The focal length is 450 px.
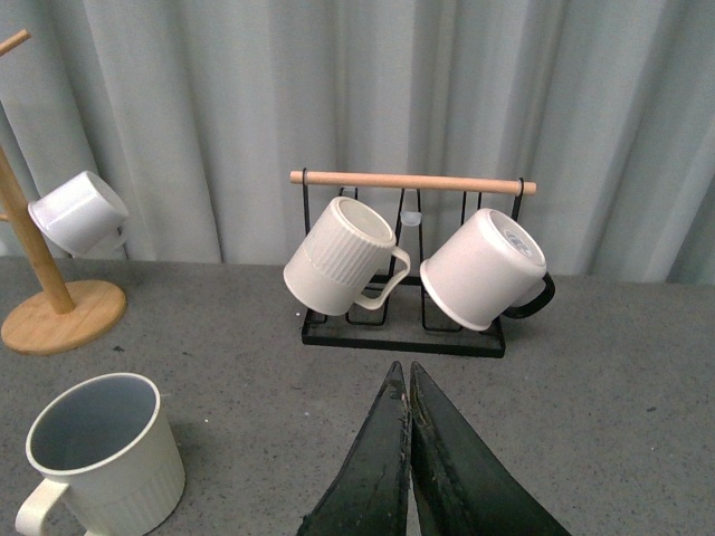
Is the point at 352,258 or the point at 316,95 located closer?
the point at 352,258

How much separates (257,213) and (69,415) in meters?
0.351

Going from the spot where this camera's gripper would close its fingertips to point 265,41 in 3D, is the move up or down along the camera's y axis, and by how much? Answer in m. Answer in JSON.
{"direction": "up", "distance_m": 0.271}

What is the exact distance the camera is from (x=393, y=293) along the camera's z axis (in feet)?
1.915

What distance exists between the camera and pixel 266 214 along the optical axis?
603mm

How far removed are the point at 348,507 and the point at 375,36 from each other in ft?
1.687

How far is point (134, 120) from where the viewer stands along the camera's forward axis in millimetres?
516

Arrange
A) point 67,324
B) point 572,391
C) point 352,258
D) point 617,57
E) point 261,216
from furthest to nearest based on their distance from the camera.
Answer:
point 261,216, point 67,324, point 617,57, point 572,391, point 352,258

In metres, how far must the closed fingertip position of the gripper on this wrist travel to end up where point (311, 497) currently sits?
0.299

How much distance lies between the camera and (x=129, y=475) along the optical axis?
11.16 inches

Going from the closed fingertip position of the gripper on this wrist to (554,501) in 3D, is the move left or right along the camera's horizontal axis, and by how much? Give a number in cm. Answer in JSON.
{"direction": "right", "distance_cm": 14.7}

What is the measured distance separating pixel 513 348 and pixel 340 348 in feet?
0.638

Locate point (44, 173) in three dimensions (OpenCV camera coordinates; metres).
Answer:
(-0.396, -0.126, 0.555)

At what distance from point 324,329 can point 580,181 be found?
37.6cm

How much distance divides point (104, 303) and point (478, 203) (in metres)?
0.465

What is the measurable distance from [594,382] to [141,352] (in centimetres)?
48.7

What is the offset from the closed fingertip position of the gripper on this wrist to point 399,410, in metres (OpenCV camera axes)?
(0.000, 0.002, -0.020)

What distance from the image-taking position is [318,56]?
493 millimetres

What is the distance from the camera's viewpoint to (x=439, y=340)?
50.7 centimetres

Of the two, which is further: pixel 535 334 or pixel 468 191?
pixel 535 334

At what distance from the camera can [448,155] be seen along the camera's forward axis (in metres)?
0.587

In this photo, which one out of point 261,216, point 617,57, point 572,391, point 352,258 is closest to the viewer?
point 352,258

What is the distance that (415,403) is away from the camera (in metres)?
0.083

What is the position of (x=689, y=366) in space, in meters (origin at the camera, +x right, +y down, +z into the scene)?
(0.357, 0.101, 0.475)

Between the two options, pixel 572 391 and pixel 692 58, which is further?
pixel 692 58

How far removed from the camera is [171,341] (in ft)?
1.663

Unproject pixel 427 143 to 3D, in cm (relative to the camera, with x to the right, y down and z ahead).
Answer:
(8.8, -16.6, 56.6)
